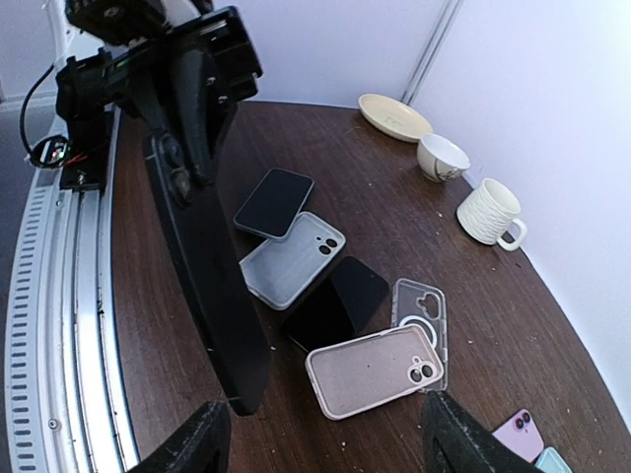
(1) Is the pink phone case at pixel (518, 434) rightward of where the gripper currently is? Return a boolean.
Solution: True
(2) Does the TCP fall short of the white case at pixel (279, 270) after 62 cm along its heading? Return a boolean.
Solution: False
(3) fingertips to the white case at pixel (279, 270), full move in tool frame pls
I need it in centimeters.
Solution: left: 5.1, down: 11.0 and forward: 27.9
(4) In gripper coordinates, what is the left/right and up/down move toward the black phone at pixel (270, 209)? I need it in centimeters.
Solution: left: 6.8 and down: 6.0
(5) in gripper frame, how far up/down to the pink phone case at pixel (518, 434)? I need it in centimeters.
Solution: down: 27.4
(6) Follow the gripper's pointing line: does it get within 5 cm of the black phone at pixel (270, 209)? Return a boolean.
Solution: False
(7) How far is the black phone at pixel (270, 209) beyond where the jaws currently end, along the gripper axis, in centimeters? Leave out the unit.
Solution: 35.4
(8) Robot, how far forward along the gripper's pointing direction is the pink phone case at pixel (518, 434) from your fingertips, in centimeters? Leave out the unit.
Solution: 13.0
